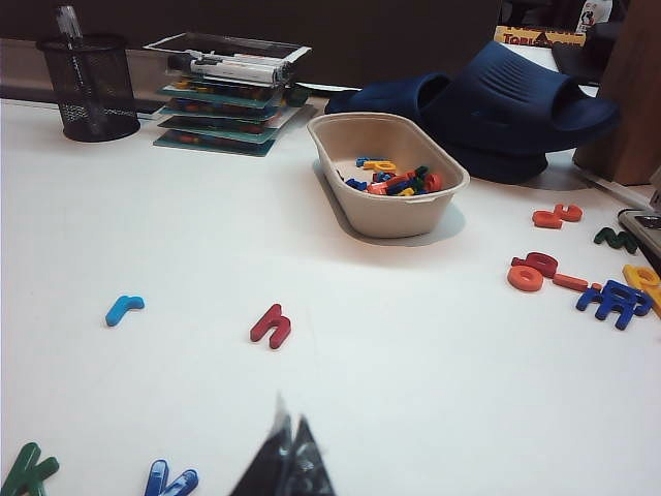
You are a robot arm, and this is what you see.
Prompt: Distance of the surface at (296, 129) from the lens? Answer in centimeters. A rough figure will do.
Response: Its depth is about 59 cm.

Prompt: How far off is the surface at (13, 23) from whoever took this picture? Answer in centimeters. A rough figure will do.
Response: The depth is 69 cm.

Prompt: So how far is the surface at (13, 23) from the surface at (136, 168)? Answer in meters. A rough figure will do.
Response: It comes to 0.42 m.

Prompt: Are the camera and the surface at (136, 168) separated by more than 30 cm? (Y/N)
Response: Y

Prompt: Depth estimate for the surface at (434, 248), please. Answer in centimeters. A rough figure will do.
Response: Around 39 cm.

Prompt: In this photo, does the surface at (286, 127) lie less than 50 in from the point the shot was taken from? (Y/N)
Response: Y

